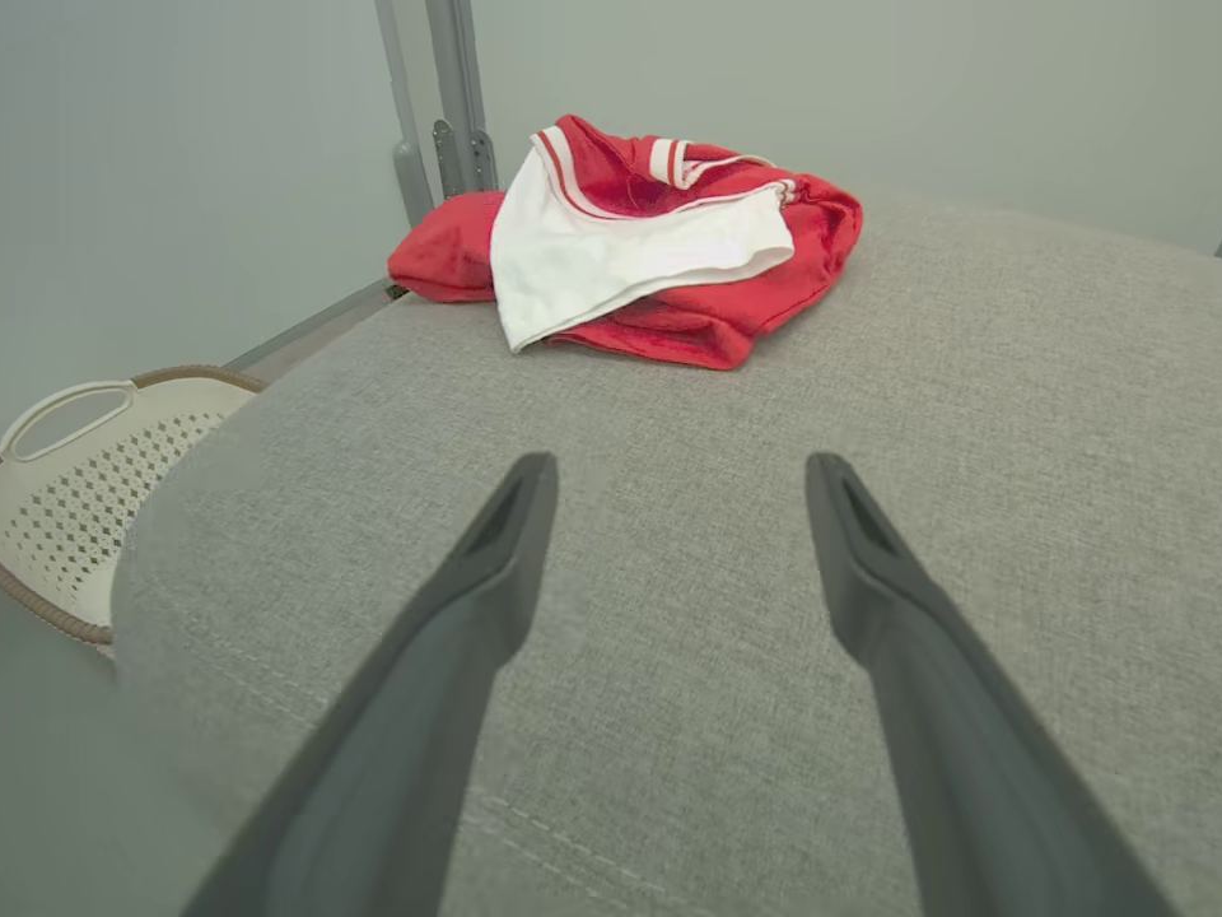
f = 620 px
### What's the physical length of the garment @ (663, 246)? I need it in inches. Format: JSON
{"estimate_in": 7.9}

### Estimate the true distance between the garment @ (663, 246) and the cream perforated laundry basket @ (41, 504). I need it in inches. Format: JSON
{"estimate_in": 24.0}

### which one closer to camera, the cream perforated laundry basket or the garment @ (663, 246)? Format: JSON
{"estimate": "garment"}

